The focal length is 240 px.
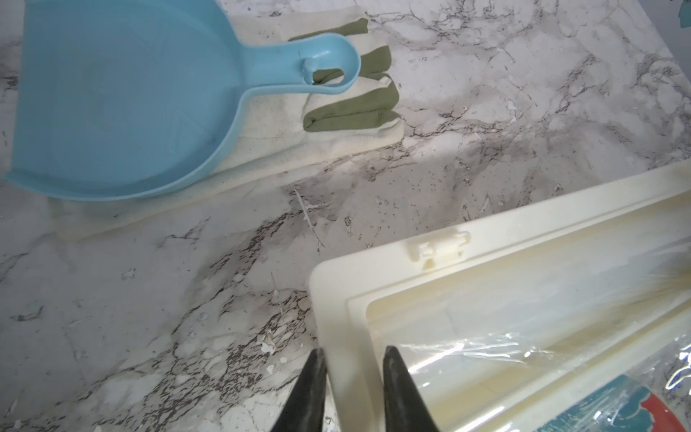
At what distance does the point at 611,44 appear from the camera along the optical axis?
321 mm

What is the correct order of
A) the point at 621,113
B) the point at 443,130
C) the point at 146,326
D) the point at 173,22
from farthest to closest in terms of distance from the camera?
the point at 621,113, the point at 443,130, the point at 173,22, the point at 146,326

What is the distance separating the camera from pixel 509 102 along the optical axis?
0.837ft

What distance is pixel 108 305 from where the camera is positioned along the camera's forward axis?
14.3 centimetres

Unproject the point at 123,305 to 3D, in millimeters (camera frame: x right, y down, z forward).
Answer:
(-135, 48, 145)

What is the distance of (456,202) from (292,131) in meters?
0.149

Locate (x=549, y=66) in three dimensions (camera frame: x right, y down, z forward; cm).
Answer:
(23.5, -16.8, 28.3)

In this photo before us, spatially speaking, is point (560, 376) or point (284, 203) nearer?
point (560, 376)

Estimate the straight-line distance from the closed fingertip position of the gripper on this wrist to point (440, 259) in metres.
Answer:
0.054

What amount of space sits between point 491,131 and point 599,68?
0.680 feet

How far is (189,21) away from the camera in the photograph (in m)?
0.171

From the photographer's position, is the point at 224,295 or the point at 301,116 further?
the point at 301,116

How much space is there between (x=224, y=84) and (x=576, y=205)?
0.753 ft

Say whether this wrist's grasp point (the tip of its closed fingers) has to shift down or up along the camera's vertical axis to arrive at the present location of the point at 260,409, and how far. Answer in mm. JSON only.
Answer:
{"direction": "down", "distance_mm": 58}

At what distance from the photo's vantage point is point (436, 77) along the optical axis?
239mm

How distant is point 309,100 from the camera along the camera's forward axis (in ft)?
0.619

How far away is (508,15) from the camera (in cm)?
28.7

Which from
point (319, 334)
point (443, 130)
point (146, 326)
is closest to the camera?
point (319, 334)

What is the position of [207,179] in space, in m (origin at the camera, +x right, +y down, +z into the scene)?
(-0.096, -0.026, 0.165)

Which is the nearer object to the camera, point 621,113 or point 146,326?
point 146,326

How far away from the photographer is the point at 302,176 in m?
0.186

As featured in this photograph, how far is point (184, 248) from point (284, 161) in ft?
0.277

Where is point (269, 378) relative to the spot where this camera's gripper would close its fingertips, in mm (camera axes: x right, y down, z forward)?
(-51, 43, 58)

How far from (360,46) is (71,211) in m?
0.237

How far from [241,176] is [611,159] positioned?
0.384 meters

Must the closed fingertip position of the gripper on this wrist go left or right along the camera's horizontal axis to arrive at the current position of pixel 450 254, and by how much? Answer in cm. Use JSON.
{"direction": "right", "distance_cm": 4.6}

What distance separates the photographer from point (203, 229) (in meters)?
0.163
